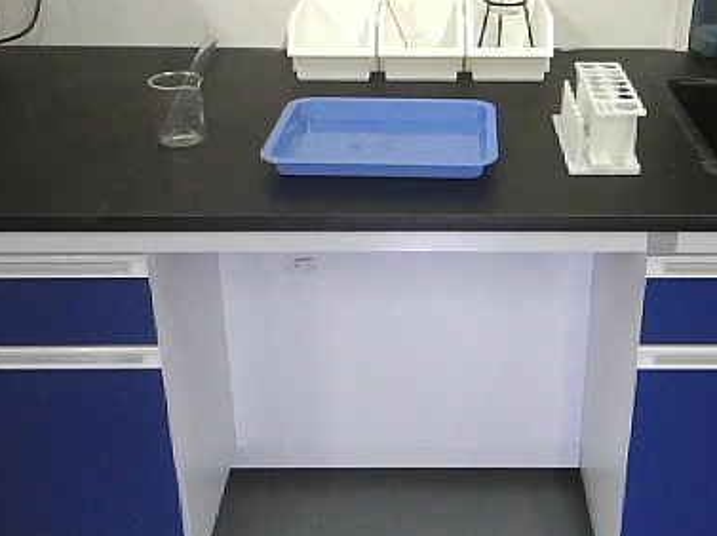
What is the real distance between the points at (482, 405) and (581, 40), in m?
0.731
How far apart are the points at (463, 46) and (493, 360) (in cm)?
57.3
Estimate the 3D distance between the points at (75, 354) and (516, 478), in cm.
90.4
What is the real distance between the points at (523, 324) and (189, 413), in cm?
60.2
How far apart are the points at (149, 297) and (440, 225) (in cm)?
41.8
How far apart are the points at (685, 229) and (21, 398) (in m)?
0.973
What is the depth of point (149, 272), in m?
1.272
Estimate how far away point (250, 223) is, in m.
1.206
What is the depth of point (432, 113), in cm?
148.1
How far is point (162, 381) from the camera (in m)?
1.340
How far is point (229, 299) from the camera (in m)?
1.667
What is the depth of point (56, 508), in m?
1.447
